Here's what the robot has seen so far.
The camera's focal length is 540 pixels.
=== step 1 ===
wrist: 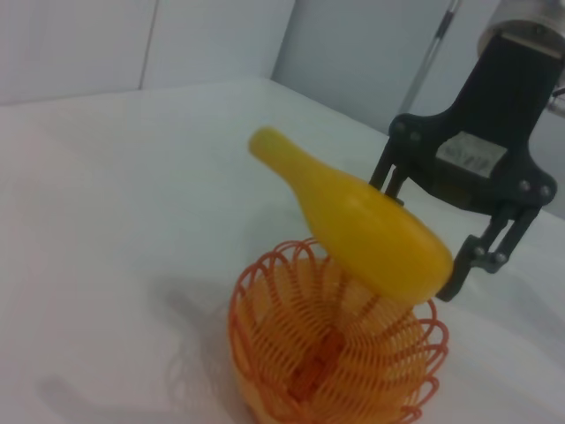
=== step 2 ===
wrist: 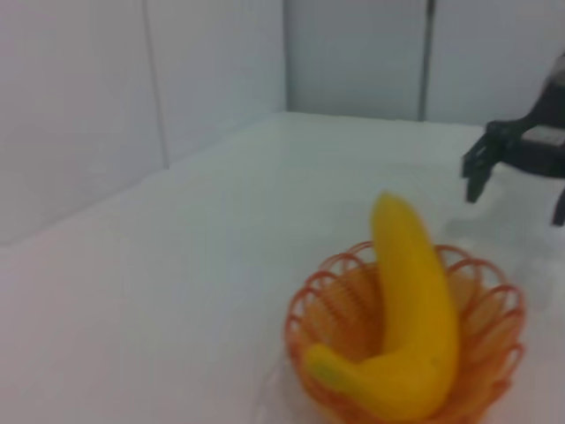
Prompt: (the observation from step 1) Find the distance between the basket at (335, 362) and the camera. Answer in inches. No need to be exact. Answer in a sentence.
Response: From where the picture was taken, the basket at (335, 362) is about 13 in away.

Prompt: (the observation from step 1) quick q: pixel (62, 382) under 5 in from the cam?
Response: No.

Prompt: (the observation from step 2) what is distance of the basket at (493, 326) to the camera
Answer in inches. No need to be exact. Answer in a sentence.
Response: The depth at the basket at (493, 326) is 13 in.

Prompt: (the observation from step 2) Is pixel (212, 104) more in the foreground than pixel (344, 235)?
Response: No.

